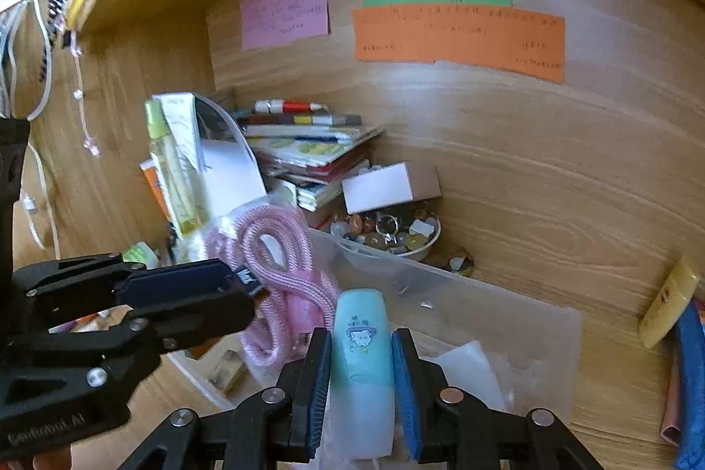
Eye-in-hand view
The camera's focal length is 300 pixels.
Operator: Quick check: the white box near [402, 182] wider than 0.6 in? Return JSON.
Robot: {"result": true}
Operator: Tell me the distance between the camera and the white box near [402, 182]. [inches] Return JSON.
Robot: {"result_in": 9.8}
